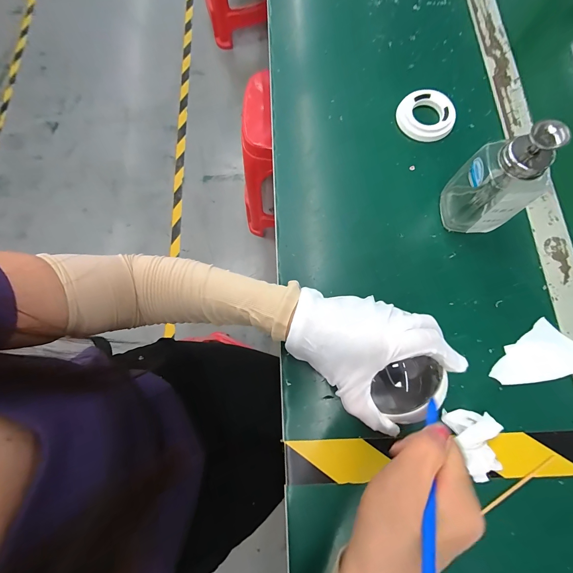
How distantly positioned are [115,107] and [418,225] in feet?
6.121

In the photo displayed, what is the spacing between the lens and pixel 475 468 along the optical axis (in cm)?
25.7

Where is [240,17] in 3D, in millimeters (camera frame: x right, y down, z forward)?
(-237, -1375, 1427)

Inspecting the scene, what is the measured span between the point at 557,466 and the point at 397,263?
0.802 feet

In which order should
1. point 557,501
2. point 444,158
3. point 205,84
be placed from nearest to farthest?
point 557,501 < point 444,158 < point 205,84

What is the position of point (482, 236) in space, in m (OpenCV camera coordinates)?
(0.231, -0.059, 0.329)

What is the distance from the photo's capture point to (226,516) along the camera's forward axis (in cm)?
41.6

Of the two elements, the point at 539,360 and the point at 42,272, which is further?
the point at 539,360

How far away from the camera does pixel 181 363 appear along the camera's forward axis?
19.83 inches

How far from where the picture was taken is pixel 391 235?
334mm

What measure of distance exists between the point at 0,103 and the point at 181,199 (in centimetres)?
117.0

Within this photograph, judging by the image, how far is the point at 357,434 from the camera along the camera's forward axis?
10.99 inches

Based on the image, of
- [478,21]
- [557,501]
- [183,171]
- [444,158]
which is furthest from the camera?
[183,171]

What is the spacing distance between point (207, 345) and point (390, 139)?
46.9 centimetres

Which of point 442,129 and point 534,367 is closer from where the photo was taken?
point 534,367

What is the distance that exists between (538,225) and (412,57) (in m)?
0.288

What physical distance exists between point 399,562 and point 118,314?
0.294 m

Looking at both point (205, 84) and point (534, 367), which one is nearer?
point (534, 367)

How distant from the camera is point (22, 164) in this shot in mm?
1393

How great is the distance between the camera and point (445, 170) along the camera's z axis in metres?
0.357

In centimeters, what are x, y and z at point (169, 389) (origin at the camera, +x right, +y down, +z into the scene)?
(-16.8, 14.8, 40.0)

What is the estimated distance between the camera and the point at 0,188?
4.501 ft

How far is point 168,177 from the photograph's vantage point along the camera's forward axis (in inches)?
49.60
